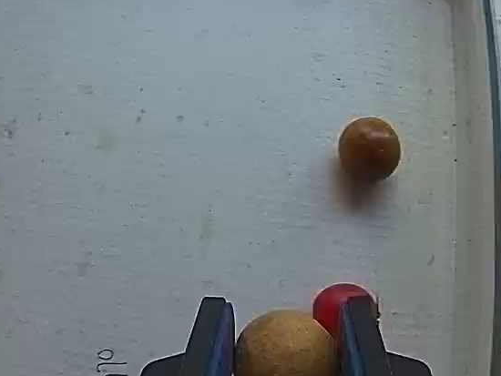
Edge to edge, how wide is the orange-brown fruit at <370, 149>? ~2 cm
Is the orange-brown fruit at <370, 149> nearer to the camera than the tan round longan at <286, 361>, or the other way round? the tan round longan
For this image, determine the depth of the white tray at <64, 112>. ~20 cm
